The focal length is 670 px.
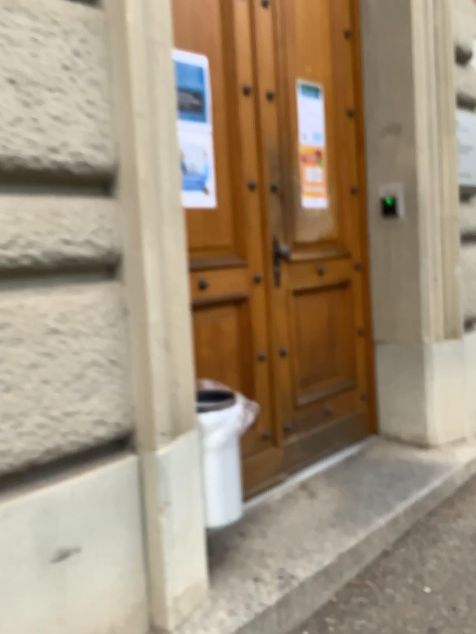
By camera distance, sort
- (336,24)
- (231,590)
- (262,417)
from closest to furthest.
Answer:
1. (231,590)
2. (262,417)
3. (336,24)

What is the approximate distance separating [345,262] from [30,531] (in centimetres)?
228

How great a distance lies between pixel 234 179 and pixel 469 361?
183cm

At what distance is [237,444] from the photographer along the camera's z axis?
9.33 feet

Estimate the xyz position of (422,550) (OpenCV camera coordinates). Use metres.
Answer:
(0.74, 0.93, 2.73)

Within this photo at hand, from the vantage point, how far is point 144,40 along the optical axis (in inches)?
75.1

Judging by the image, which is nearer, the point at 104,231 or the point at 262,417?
the point at 104,231

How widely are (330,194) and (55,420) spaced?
2124 millimetres

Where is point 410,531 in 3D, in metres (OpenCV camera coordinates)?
(0.73, 0.90, 2.87)

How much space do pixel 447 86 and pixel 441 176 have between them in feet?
1.59

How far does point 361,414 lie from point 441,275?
85cm

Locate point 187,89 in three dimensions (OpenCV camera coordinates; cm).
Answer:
(-20, -91, 262)

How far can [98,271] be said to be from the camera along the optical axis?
193cm

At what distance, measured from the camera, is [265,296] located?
301 centimetres

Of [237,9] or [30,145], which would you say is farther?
[237,9]

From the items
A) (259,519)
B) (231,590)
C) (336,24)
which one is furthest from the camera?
(336,24)

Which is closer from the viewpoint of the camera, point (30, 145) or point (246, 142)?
point (30, 145)

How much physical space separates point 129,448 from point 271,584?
0.72 m

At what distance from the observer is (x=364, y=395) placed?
3.63 m

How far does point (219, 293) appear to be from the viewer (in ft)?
9.12

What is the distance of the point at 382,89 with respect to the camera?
342cm

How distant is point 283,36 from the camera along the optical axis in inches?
122

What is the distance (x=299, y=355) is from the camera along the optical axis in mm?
3220
